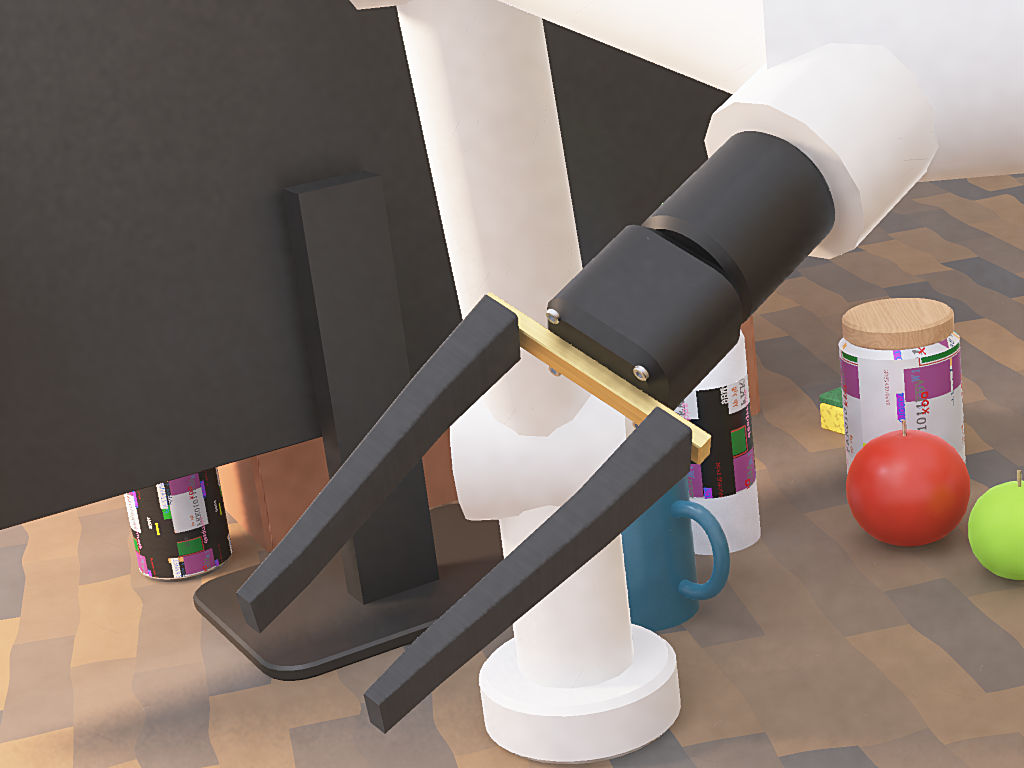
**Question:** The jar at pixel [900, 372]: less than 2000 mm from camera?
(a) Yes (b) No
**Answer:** a

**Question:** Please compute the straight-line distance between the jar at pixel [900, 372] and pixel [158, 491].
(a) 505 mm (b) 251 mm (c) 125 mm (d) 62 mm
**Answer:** a

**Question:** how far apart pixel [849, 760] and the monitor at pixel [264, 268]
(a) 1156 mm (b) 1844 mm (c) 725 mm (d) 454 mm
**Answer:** d

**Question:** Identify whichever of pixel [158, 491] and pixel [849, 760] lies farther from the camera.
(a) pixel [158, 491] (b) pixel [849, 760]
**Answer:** a

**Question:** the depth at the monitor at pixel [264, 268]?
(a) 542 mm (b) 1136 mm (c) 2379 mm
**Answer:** b

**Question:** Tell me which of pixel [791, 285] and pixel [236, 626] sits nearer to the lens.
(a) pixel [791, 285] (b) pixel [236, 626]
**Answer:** b

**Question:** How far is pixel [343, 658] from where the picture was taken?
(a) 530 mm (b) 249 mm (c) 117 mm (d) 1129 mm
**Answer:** d

